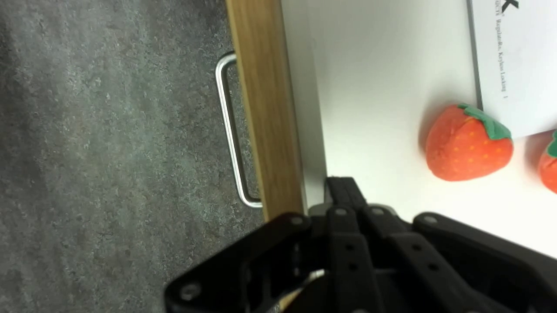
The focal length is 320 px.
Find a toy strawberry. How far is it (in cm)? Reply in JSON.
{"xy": [468, 143], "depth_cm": 20.7}
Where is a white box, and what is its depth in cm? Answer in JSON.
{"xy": [518, 56], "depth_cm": 22.0}
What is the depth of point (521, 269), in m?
0.095
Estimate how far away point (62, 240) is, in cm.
120.6
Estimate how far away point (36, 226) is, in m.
1.188
